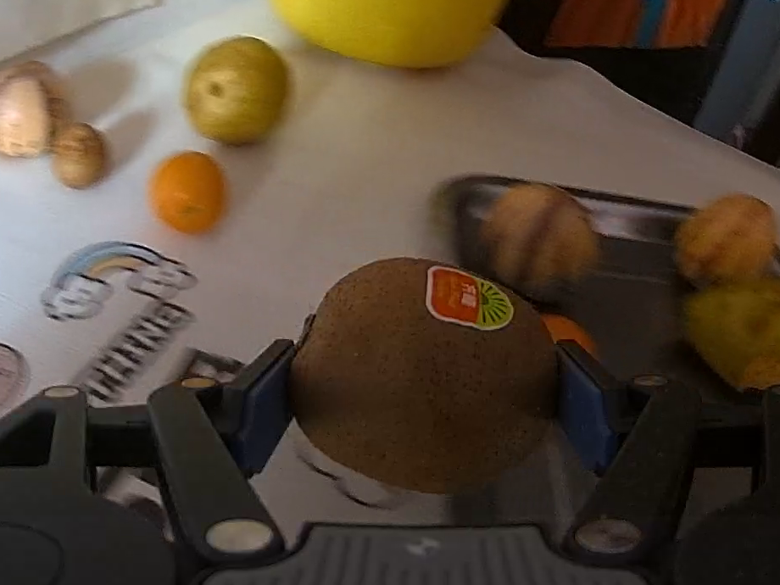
Edge to edge, how wide is the brown kiwi at (415, 399)?
A) 56 mm B) 277 mm C) 95 mm D) 162 mm
Answer: A)
How far apart are the yellow bowl at (387, 5) and the brown kiwi at (415, 399) in real space, point to point?
A) 48 mm B) 88 mm C) 161 mm D) 295 mm
Answer: D)
